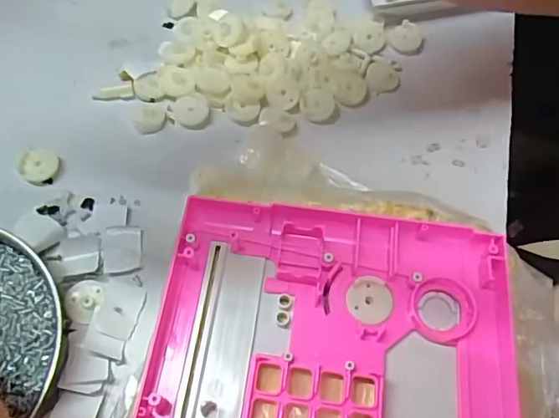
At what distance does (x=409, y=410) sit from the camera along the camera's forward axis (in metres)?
0.228

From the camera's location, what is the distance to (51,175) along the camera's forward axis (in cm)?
30.8

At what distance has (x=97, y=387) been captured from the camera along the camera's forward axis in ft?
0.818

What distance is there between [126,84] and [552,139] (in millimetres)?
827

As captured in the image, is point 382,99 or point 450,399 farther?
point 382,99

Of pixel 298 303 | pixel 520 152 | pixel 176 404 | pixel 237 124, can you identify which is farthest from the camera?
pixel 520 152

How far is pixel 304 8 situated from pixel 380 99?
0.094m

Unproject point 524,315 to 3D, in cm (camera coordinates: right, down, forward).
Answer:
(12.1, 5.3, 24.5)

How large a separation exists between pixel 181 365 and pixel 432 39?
0.289 metres

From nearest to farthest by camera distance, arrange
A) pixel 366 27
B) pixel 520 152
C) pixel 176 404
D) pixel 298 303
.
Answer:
1. pixel 176 404
2. pixel 298 303
3. pixel 366 27
4. pixel 520 152

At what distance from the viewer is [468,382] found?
23.3 cm

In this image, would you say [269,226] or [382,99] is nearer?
[269,226]

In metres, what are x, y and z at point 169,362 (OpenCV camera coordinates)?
(-0.052, 0.072, 0.233)

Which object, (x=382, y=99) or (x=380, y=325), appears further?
(x=382, y=99)

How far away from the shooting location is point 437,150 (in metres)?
0.328

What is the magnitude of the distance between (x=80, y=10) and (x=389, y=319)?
32.5 centimetres

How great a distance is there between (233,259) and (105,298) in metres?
0.076

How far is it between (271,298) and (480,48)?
0.822 ft

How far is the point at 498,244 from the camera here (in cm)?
24.7

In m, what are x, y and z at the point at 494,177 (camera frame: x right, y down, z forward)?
(0.138, -0.020, 0.318)

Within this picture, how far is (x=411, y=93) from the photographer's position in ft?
1.156

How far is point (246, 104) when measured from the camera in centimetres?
33.3

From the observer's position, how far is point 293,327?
9.53 inches
